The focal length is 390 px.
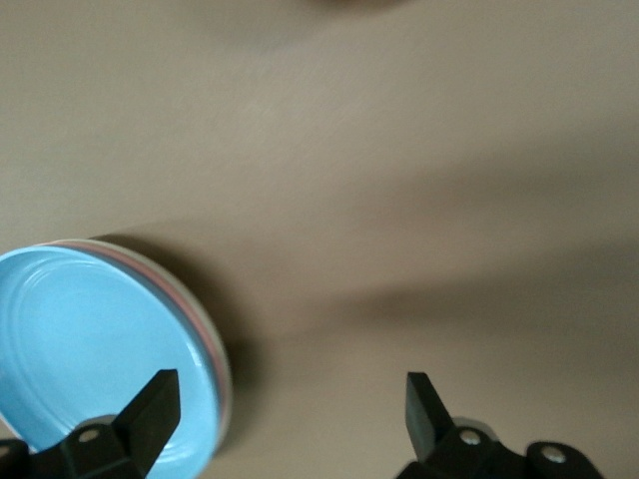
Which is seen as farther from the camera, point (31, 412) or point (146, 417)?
point (31, 412)

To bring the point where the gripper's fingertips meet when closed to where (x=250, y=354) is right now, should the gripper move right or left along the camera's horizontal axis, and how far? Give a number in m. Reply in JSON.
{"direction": "left", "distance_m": 0.041}

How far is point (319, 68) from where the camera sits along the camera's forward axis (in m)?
0.22

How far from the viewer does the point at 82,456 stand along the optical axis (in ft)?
0.32

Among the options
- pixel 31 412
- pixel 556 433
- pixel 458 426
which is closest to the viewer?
pixel 458 426

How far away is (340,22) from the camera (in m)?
0.21

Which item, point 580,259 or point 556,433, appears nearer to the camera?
point 580,259

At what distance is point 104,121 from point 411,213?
8.38 inches

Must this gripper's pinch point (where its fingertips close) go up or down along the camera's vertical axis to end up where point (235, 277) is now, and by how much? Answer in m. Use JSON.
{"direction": "up", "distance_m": 0.034}

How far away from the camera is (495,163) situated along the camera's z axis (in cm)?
21.2

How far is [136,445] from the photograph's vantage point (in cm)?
11.5

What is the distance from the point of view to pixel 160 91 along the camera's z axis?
0.24 meters

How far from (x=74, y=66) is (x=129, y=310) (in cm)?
16.8

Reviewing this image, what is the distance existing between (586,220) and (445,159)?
0.08m

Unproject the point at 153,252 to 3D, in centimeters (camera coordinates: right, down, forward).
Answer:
(-12.1, 0.8, 27.5)

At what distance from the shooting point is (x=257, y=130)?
0.780 ft

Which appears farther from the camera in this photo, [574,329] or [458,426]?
[574,329]

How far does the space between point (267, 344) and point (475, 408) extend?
0.476 feet

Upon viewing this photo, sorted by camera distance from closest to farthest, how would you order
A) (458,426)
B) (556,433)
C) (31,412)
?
1. (458,426)
2. (556,433)
3. (31,412)

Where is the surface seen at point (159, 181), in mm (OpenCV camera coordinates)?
(-110, -41, 261)

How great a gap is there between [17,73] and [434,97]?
28.0cm

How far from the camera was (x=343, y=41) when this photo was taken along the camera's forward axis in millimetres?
215

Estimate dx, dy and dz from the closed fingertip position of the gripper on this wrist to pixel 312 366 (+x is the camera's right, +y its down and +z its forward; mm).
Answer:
(4, 28, 105)

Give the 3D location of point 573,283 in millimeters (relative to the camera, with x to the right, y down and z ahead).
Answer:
(143, 24, 218)

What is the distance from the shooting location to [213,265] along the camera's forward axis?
10.51 inches

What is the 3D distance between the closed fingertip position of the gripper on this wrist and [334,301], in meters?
0.09

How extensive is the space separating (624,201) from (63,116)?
1.154 feet
